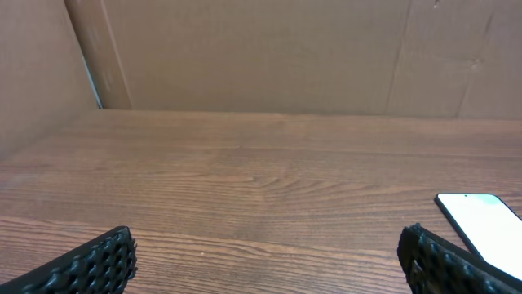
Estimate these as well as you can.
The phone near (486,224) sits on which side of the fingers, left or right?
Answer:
right
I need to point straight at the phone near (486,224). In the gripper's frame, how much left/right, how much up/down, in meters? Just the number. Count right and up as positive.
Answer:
(0.259, -0.140)
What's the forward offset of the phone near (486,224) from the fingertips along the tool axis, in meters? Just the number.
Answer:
0.162
